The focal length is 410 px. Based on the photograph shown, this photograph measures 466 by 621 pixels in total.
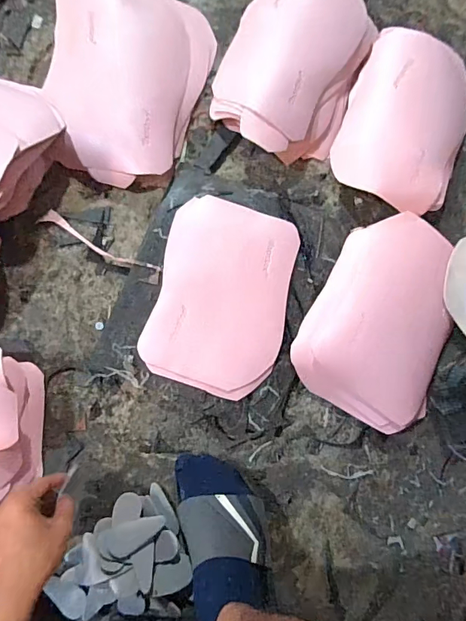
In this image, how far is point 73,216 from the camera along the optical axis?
577 mm

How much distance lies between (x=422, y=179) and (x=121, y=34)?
0.47m

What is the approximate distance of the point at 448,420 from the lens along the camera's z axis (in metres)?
0.59

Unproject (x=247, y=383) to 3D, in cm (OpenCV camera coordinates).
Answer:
(2.0, 10.1, 55.3)

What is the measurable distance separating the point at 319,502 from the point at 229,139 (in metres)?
0.54

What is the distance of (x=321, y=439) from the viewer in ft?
1.88

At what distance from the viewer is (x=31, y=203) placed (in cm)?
56.2

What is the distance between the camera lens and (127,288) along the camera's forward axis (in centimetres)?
56.2

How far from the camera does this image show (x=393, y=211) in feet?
2.00

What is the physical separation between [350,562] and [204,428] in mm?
268

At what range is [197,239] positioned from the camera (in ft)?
1.87

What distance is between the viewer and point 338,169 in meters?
0.63

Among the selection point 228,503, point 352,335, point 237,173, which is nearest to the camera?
point 228,503

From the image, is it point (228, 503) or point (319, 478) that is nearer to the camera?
point (228, 503)

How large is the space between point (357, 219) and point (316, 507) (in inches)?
16.43

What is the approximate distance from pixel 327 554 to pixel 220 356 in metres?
0.31

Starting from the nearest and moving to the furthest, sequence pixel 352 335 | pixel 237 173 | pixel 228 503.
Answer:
pixel 228 503 → pixel 352 335 → pixel 237 173

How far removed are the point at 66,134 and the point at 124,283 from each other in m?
0.22

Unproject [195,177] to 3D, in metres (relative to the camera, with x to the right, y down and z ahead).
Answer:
(-0.055, -0.194, 0.598)

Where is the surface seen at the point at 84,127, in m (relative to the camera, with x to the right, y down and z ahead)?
(-0.206, -0.253, 0.559)

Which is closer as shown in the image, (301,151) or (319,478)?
(319,478)

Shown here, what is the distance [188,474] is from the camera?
50.6 cm
